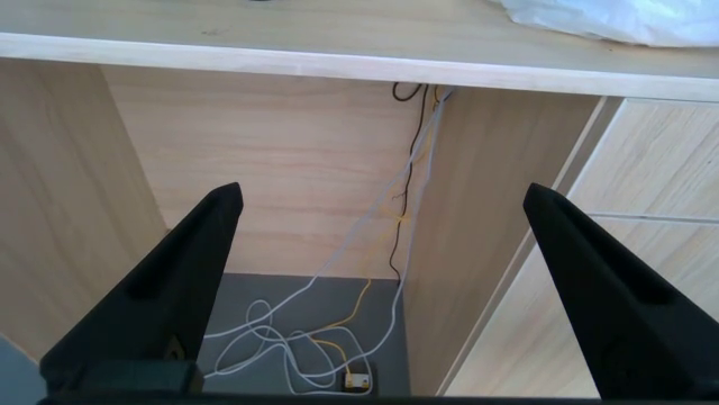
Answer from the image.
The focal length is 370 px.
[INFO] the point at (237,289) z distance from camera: 125.6 centimeters
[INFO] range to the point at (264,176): 99.1 centimeters
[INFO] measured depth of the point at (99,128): 79.5 centimeters
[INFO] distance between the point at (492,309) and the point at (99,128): 85.4 centimeters
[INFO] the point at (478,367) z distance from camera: 66.7 centimeters
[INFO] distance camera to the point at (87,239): 79.0 centimeters
